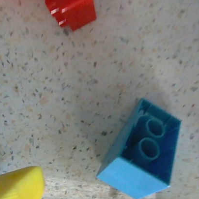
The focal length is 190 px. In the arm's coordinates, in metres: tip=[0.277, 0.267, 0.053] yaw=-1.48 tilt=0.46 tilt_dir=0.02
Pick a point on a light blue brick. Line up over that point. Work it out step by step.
Light blue brick: pixel (140, 156)
Where the gripper would land: (121, 170)
Gap right in the picture ≈ 0.011 m
Gap up in the picture ≈ 0.007 m
Picture right, in the arm's axes = (cos(yaw), sin(yaw)) = (cos(-1.48), sin(-1.48)) = (0.091, -0.996)
Picture up, in the arm's axes = (-sin(yaw), cos(yaw)) = (0.996, 0.091)
Move = gap right × picture right + gap up × picture up = 0.011 × (0.091, -0.996) + 0.007 × (0.996, 0.091) = (0.008, -0.010) m
Goal = tip + move = (0.277, 0.267) + (0.008, -0.010) = (0.285, 0.257) m
Distance to move = √(0.008² + (-0.010)²) = 0.013 m
Lined up to begin with (within 0.02 m)? 0.013 < 0.02, so yes
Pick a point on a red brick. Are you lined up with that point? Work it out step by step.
Red brick: pixel (72, 9)
Where the gripper would land: (121, 170)
Gap right in the picture ≈ -0.025 m
Gap up in the picture ≈ 0.088 m
Picture right, in the arm's axes = (cos(yaw), sin(yaw)) = (cos(-1.48), sin(-1.48)) = (0.091, -0.996)
Picture up, in the arm's axes = (-sin(yaw), cos(yaw)) = (0.996, 0.091)
Move = gap right × picture right + gap up × picture up = -0.025 × (0.091, -0.996) + 0.088 × (0.996, 0.091) = (0.085, 0.033) m
Goal = tip + move = (0.277, 0.267) + (0.085, 0.033) = (0.362, 0.300) m
Distance to move = √(0.085² + 0.033²) = 0.091 m
Lined up (within 0.02 m)? 0.091 ≥ 0.02, so no
